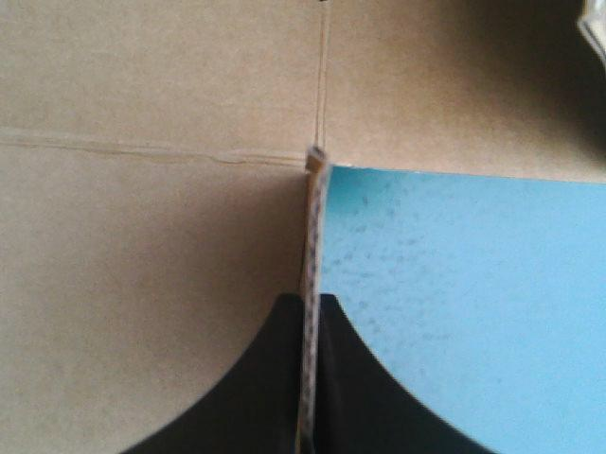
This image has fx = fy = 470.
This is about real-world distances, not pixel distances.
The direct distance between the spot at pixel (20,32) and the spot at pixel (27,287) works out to 4.2 inches.
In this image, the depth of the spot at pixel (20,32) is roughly 7.7 inches.
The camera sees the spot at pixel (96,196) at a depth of 7.9 inches.
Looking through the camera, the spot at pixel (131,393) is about 7.8 inches away.
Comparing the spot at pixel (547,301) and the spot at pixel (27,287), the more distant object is the spot at pixel (547,301).
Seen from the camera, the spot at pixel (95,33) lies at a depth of 8.1 inches.
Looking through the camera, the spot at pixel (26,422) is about 7.4 inches away.
